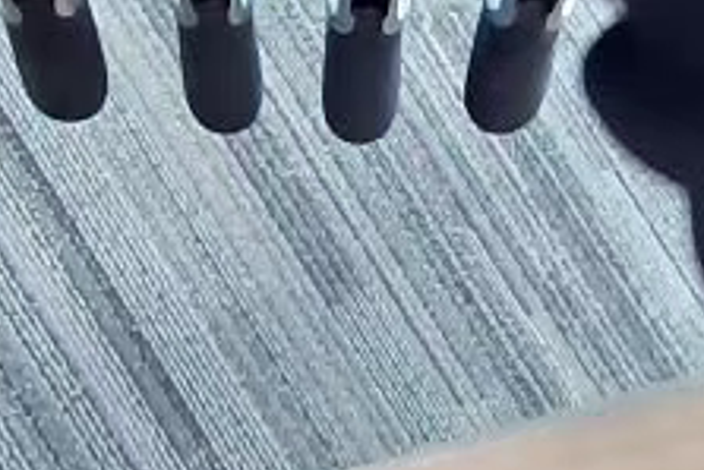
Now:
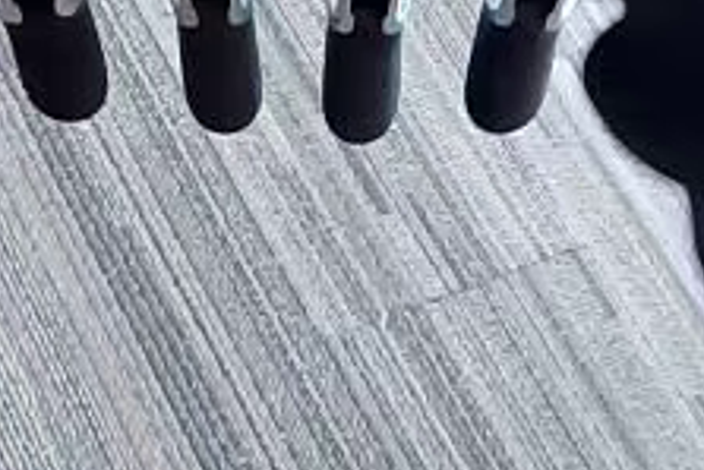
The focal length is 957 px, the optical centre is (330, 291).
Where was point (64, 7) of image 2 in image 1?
on the gripper
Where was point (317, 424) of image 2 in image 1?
hidden
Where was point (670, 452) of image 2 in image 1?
out of view
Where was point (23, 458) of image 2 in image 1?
[86, 182]
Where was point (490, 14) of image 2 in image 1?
on the gripper
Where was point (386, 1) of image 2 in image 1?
on the gripper
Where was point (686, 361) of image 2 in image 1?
out of view
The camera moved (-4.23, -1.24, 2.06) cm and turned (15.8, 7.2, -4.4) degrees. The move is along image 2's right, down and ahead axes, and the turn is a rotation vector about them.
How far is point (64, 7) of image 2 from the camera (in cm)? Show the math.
Same point in image 1: it moves with the camera, so can't triangulate
Estimated depth ≈ 15.0 cm
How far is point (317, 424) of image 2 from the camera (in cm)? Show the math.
Same point in image 1: hidden, so can't triangulate
Estimated depth ≈ 54.8 cm
